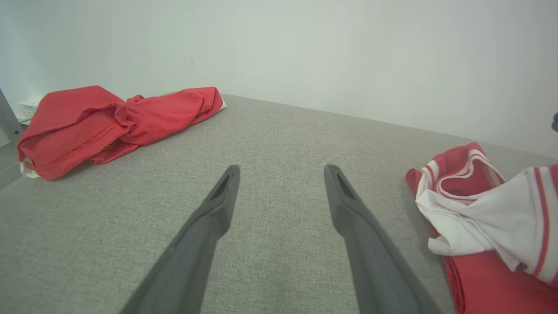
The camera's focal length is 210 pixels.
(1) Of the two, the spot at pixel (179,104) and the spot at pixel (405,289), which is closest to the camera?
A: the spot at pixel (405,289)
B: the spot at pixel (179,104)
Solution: A
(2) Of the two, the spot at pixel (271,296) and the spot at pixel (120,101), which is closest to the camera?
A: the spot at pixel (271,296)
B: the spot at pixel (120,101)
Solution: A
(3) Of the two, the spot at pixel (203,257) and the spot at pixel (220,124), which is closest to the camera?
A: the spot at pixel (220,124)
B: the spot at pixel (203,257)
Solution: B
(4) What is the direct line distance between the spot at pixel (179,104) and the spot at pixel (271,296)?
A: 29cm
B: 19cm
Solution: A
